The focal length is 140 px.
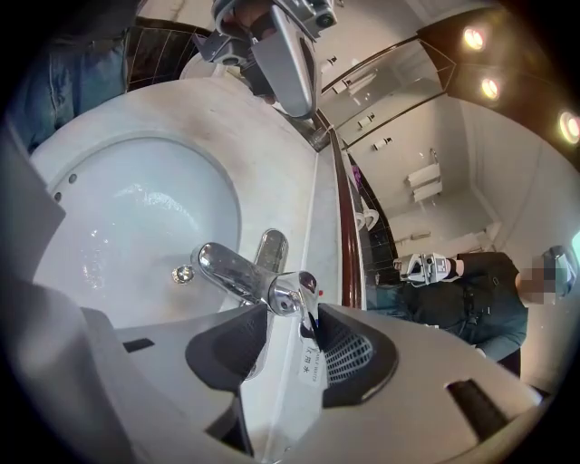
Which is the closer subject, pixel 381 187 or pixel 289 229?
pixel 289 229

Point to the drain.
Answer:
[183,273]

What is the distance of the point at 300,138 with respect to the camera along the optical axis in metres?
0.627

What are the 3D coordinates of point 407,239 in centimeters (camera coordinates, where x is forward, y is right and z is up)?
(134.1, 138.6, -6.8)

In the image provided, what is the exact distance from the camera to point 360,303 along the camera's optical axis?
0.185m

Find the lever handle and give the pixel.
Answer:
(303, 288)

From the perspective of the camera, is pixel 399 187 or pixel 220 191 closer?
pixel 220 191

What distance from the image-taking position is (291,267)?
289 millimetres

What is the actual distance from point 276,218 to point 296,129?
652 mm

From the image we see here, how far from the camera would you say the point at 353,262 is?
0.227 metres

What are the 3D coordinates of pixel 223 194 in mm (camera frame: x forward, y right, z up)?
(261, -141, 83)

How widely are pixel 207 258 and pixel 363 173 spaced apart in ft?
5.322

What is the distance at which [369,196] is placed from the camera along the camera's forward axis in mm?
1454

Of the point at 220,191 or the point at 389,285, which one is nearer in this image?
the point at 220,191

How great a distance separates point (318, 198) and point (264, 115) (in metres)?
0.429

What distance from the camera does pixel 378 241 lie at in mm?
1648

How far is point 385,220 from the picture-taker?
5.394ft

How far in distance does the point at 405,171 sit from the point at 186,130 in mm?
1720

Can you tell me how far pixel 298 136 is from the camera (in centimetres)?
61.9
